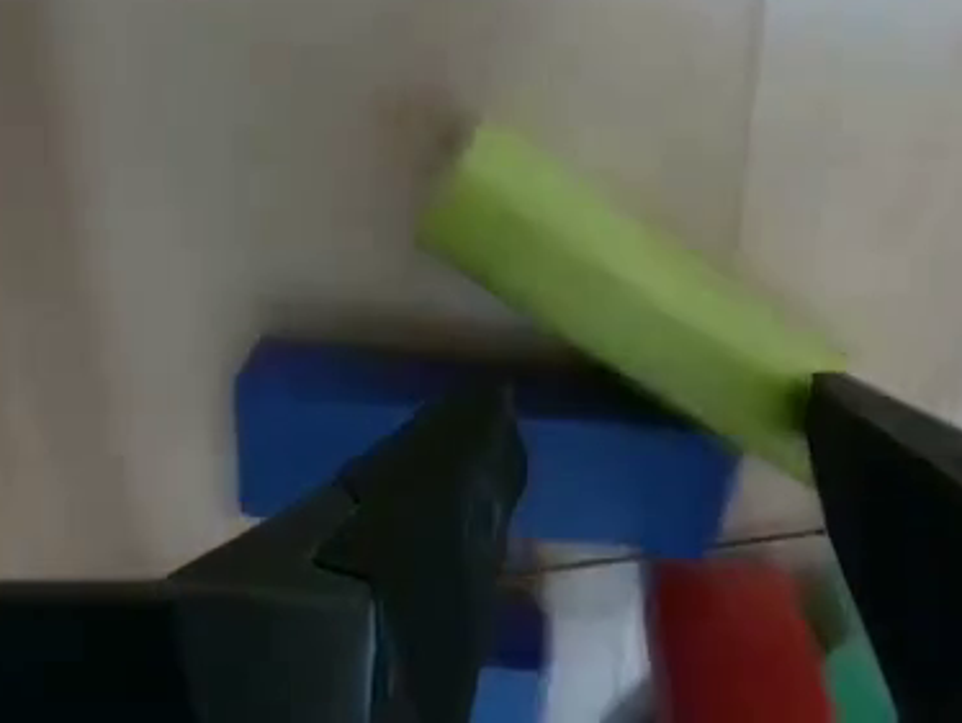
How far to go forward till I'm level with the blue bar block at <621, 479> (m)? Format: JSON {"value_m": 0.012}
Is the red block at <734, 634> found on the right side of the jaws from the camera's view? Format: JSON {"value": true}
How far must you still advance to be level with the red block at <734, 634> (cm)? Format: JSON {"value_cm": 1.1}
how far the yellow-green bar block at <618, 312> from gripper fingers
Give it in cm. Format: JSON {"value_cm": 1.5}
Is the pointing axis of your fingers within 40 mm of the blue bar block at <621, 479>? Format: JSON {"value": true}
